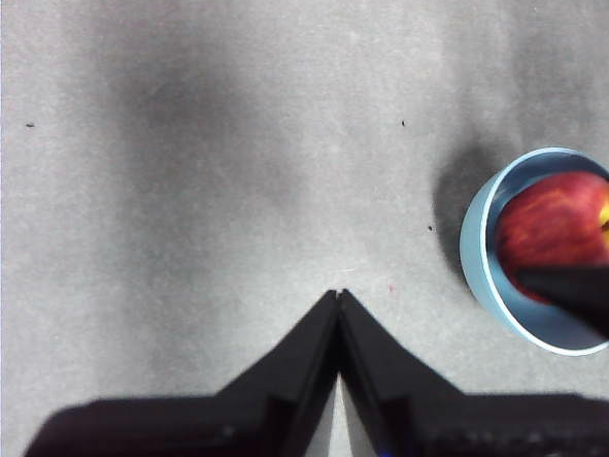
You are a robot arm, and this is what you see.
The straight-line distance between the gripper tips and the bowl near (475, 262) is one hundred fifty millimetres.
To grasp the apple near (562, 225), the jaws have to slide right.
